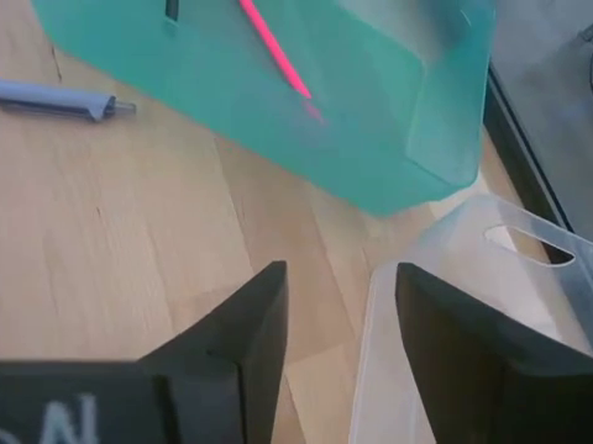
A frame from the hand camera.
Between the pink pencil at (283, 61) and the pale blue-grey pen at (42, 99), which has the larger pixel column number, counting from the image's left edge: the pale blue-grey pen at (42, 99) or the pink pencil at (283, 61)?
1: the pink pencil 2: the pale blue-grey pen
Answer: 1
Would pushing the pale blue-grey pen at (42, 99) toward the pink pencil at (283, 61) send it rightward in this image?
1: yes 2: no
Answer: 1
